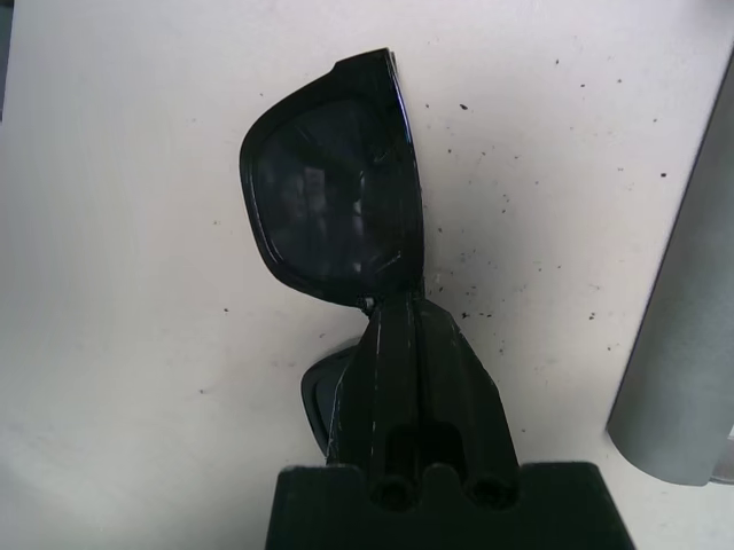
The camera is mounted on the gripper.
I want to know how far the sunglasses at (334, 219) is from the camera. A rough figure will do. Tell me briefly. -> From the lens, the sunglasses at (334, 219) is about 5 in away.
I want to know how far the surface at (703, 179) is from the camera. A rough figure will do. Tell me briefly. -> From the lens, the surface at (703, 179) is about 5 in away.
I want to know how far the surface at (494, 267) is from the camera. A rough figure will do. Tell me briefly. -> From the lens, the surface at (494, 267) is about 6 in away.
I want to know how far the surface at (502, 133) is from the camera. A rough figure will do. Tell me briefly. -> From the lens, the surface at (502, 133) is about 6 in away.
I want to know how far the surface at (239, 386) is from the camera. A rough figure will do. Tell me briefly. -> From the lens, the surface at (239, 386) is about 7 in away.
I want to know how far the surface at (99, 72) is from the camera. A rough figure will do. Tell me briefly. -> From the lens, the surface at (99, 72) is about 5 in away.
